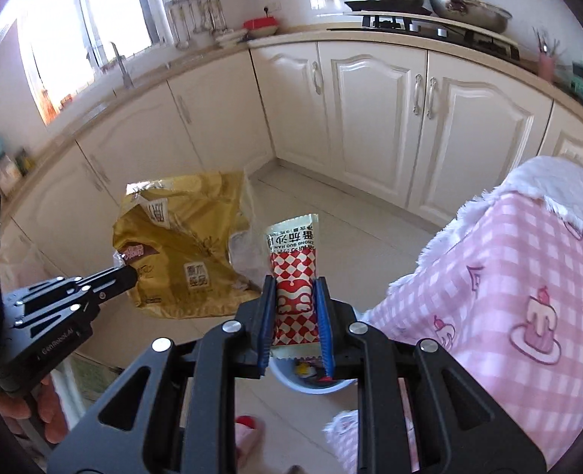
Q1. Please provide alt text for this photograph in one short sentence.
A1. A black gripper holds a red-and-white checked packet in a kitchen with white cupboards.

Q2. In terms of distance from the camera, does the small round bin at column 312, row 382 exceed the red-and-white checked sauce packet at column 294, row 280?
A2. yep

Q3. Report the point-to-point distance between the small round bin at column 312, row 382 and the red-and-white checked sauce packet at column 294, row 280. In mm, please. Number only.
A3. 634

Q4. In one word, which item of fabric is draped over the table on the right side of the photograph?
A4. Tablecloth

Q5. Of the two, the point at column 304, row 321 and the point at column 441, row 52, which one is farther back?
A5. point at column 441, row 52

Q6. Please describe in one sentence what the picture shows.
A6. The picture shows a kitchen in which one black gripper holds a red-and-white checked packet above a round container on the floor, while another on the left holds a crumpled gold bag.

